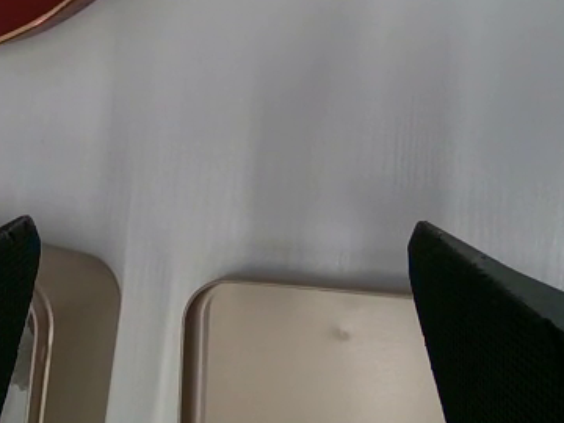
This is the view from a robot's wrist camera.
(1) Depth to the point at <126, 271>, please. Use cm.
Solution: Looks like 29.4 cm.
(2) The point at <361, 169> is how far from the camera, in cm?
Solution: That's 26.0 cm.
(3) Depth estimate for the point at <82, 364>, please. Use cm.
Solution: Somewhere near 27.1 cm.
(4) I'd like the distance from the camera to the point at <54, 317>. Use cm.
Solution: 24.8 cm or so.
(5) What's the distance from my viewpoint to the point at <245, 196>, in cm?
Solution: The depth is 27.5 cm.
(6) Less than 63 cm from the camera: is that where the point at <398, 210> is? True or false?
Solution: true
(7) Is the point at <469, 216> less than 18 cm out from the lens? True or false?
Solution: false
